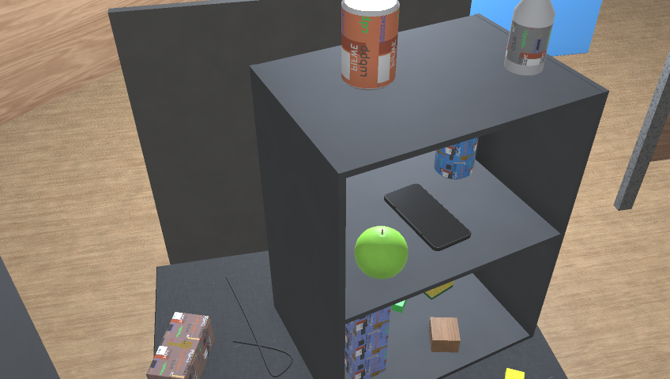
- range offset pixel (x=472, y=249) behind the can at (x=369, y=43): 17 cm
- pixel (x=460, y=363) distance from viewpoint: 109 cm
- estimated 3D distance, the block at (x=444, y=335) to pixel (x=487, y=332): 10 cm
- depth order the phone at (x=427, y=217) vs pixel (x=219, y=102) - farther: pixel (x=219, y=102)
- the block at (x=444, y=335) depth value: 110 cm
